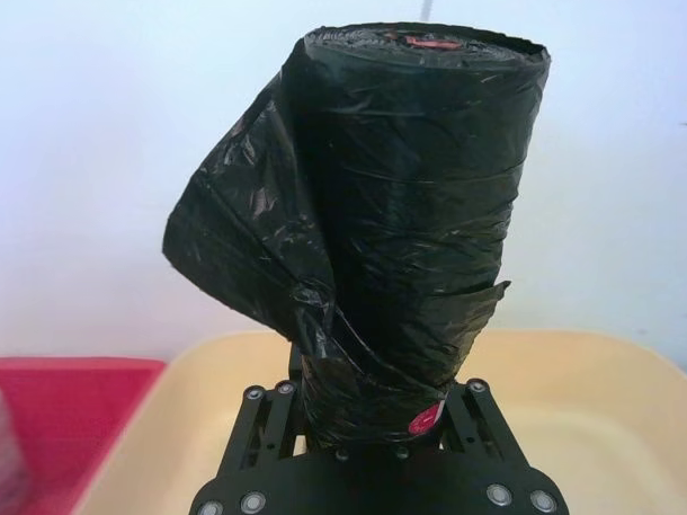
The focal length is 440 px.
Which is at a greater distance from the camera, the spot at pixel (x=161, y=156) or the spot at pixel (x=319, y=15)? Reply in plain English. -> Comparing the spot at pixel (x=161, y=156) with the spot at pixel (x=319, y=15), the object at greater depth is the spot at pixel (x=161, y=156).
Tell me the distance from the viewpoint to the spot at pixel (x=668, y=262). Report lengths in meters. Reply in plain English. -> The distance between the camera and the spot at pixel (x=668, y=262) comes out to 0.383 meters.
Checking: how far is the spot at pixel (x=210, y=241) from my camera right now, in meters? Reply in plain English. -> Looking through the camera, the spot at pixel (x=210, y=241) is about 0.086 meters away.
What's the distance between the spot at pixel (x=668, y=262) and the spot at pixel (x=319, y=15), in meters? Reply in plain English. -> The Euclidean distance from the spot at pixel (x=668, y=262) to the spot at pixel (x=319, y=15) measures 0.356 meters.
